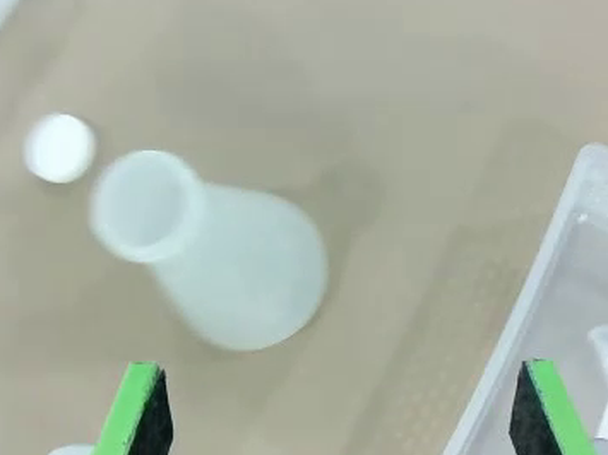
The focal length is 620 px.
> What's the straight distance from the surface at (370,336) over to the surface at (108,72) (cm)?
29.3
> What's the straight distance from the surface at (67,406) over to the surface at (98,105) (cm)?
23.4
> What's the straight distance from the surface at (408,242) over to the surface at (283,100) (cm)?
13.7
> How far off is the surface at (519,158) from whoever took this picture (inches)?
15.6
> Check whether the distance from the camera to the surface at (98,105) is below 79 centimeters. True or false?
true
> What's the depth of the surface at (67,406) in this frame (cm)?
42.0
